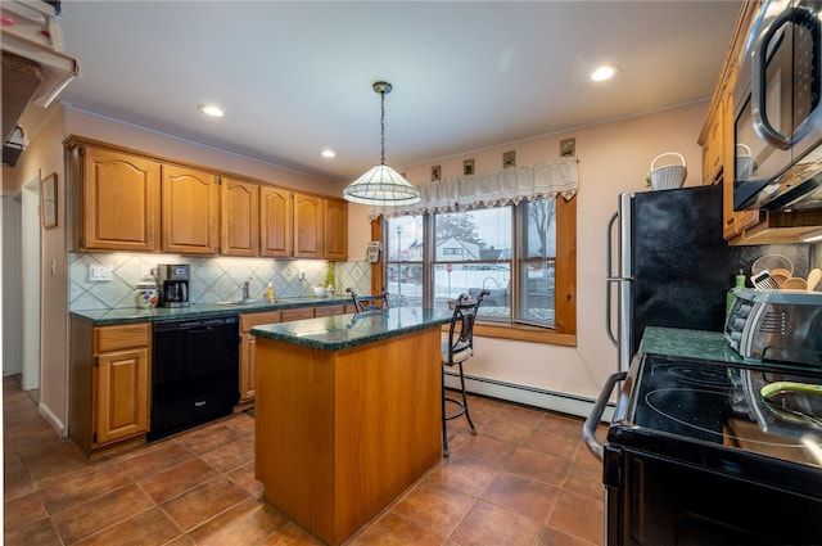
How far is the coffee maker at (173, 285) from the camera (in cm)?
318.4
